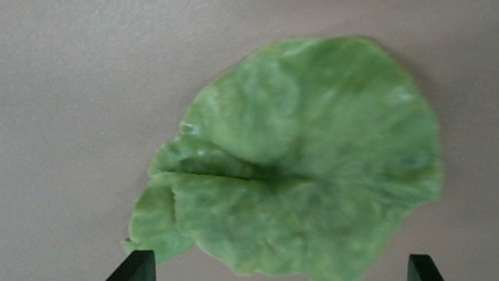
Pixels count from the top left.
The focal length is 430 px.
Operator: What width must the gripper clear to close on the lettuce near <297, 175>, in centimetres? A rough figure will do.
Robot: Looks like 11cm.
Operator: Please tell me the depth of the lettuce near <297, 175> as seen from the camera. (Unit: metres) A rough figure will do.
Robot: Around 0.18m.
